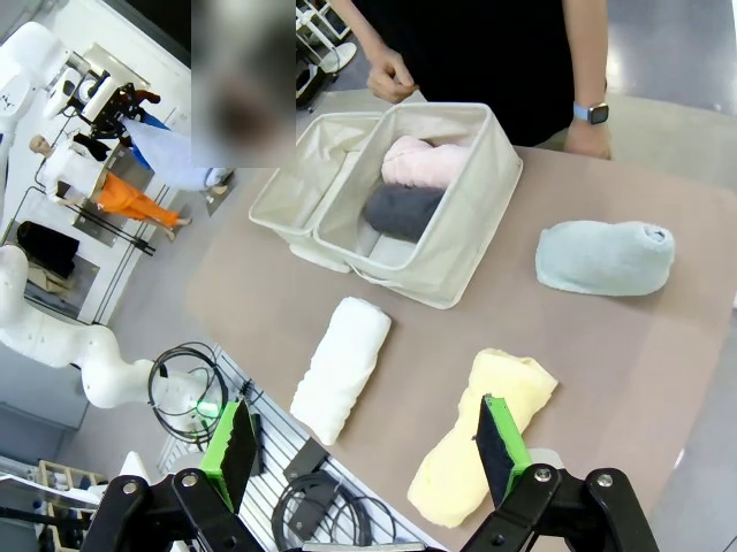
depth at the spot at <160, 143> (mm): 673
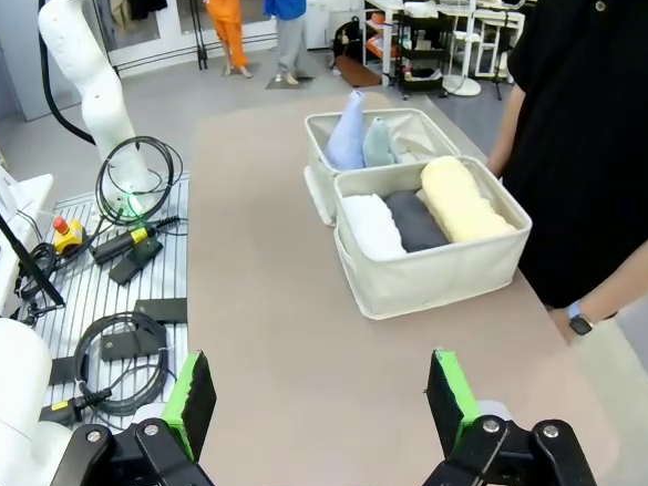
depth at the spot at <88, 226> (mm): 1022
